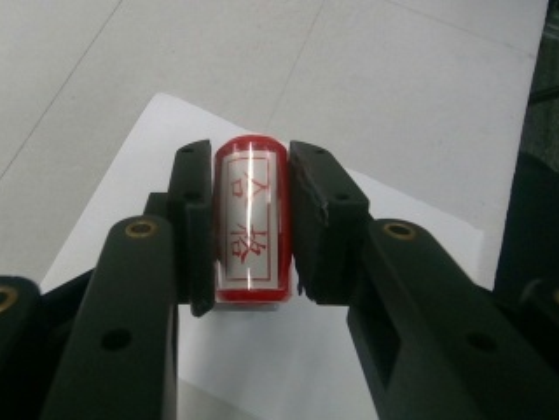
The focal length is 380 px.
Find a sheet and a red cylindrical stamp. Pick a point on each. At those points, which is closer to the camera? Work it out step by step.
Sheet: pixel (142, 158), depth ≈ 16.0 cm
Red cylindrical stamp: pixel (250, 175), depth ≈ 10.6 cm
Compare the depths: 10.6 < 16.0
Closer to the camera: red cylindrical stamp
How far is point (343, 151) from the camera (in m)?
0.166
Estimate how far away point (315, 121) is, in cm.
17.0
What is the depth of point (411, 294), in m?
0.062
